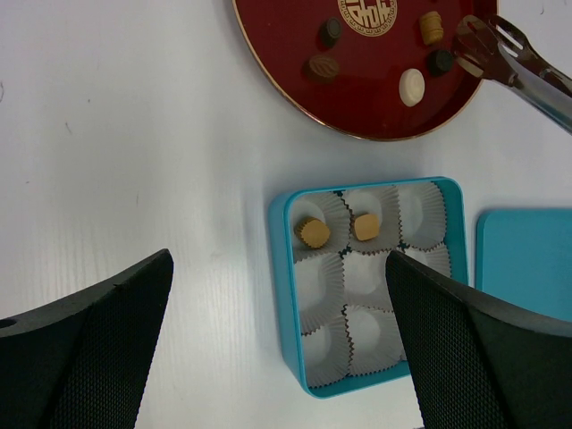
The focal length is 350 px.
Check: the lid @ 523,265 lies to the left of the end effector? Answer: No.
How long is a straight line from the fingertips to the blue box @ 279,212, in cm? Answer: 16.0 cm.
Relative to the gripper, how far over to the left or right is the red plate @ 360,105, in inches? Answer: 3.2 in to the right.
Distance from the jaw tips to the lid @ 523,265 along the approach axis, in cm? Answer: 14.7 cm.
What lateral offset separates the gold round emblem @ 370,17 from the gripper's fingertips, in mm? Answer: 94 mm to the right.
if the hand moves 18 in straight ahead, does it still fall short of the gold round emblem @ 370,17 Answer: No.
